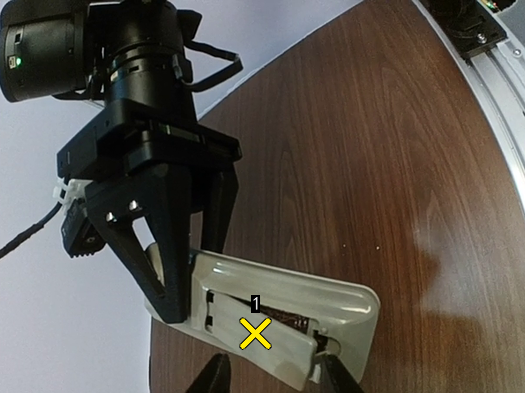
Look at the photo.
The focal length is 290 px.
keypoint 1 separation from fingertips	1.1 inches
